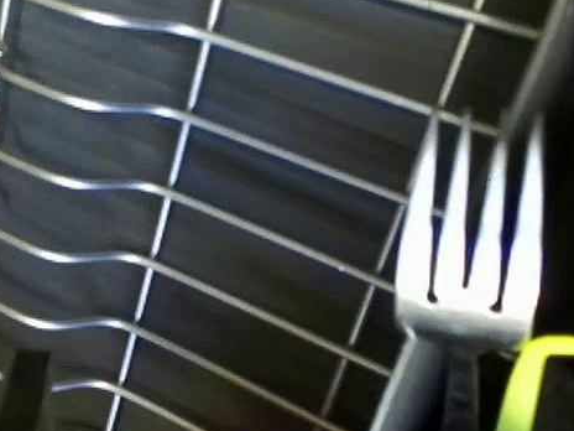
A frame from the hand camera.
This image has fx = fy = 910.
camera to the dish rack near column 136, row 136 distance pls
about 0.352 metres
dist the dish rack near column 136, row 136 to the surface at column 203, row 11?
about 0.054 metres
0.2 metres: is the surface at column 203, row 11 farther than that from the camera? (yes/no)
yes
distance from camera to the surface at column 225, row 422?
about 0.362 metres
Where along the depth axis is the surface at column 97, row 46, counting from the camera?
about 0.351 metres
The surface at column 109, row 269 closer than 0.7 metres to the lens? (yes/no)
yes
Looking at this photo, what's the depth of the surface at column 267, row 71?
about 0.330 metres
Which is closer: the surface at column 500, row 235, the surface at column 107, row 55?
the surface at column 500, row 235
